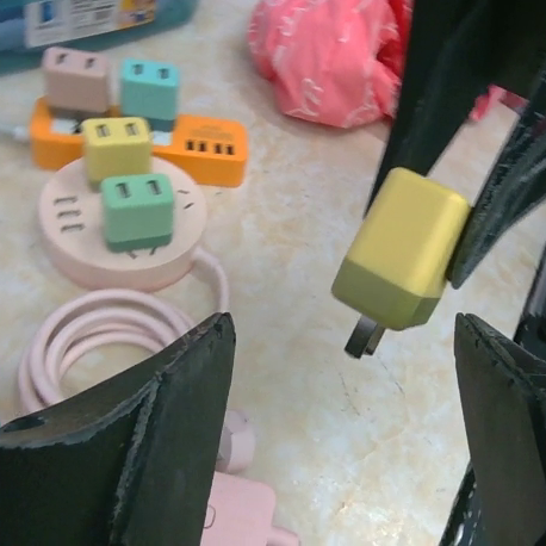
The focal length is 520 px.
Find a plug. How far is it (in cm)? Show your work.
Pixel: (136, 194)
Edges: (135, 175), (141, 248)
Size in pixels = √((141 - 135)² + (248 - 175)²) = 73 px
Real size ≈ 4.7 cm
Distance from the camera = focal length · real size / size in pixels = 520 · 4.7 / 73 = 33.5 cm
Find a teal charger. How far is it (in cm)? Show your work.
Pixel: (150, 78)
Edges: (121, 91), (178, 99)
Size in pixels = √((178 - 121)² + (99 - 91)²) = 58 px
Real size ≈ 3.9 cm
Distance from the camera = focal length · real size / size in pixels = 520 · 3.9 / 58 = 35.0 cm
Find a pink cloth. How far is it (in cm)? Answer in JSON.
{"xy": [333, 18], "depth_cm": 45.9}
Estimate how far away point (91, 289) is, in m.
0.339
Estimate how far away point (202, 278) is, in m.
0.374
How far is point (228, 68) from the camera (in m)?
0.529
